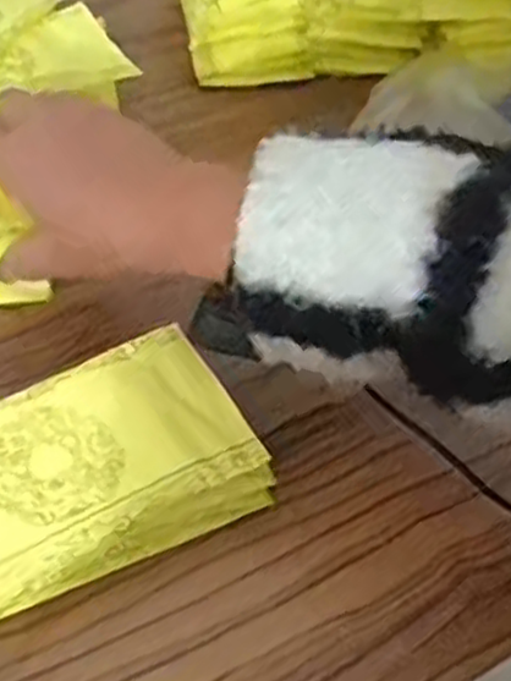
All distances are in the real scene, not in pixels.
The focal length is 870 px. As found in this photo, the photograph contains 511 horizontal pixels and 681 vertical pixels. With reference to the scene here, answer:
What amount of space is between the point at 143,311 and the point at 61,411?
8.5 centimetres

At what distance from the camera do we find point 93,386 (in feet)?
1.318

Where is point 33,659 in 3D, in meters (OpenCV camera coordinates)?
(-0.095, 0.137, 0.361)

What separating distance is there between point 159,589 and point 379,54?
450mm

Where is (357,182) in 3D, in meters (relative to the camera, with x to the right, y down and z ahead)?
(0.042, -0.065, 0.366)

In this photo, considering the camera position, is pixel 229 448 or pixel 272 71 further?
pixel 272 71

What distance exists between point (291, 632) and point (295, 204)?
18.9cm

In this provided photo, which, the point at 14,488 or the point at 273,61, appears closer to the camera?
the point at 14,488

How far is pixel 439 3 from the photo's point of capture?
2.012 ft

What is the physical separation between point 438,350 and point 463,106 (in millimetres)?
267

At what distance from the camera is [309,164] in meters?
0.375

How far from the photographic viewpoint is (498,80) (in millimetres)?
629

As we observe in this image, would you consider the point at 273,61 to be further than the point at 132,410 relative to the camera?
Yes

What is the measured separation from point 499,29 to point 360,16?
9.6cm

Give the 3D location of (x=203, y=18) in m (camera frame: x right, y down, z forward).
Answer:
(-0.037, -0.225, 0.618)

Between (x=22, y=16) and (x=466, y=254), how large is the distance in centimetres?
38.6

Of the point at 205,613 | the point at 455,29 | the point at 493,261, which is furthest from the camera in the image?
the point at 455,29

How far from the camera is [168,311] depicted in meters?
0.452

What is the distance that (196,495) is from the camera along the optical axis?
0.386 m

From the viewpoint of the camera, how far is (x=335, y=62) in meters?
0.670

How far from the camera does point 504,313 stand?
341 mm

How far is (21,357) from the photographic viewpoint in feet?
1.488

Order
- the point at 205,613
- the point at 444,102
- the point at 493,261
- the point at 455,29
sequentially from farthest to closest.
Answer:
the point at 455,29
the point at 444,102
the point at 205,613
the point at 493,261
